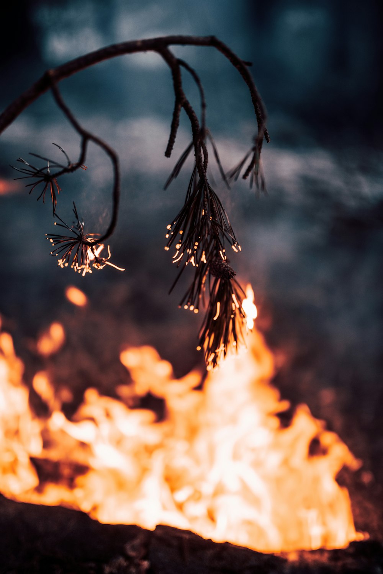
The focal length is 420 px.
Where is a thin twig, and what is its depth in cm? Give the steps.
Position in the image: (82, 154)
Edge pixels: (53, 82), (113, 230)
Apparent span = √((113 − 53)² + (230 − 82)²) = 160 px
Physical span ≈ 10.0 cm
Depth = focal length × physical span / apparent span = 420 × 10.0 / 160 = 26.2 cm
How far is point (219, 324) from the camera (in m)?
0.38
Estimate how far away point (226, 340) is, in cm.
37.5
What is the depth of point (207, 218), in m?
0.36
